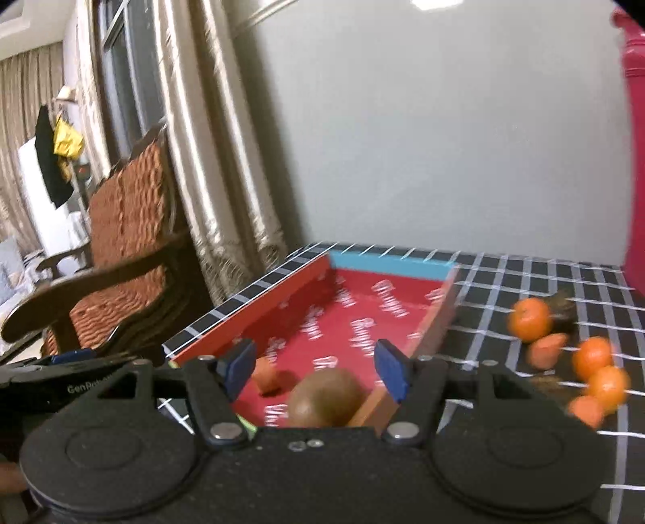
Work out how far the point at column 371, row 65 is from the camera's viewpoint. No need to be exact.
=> 41 cm, roughly.
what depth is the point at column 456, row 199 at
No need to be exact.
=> Estimated at 44 cm.
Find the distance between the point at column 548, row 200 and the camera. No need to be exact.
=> Looks like 33 cm.
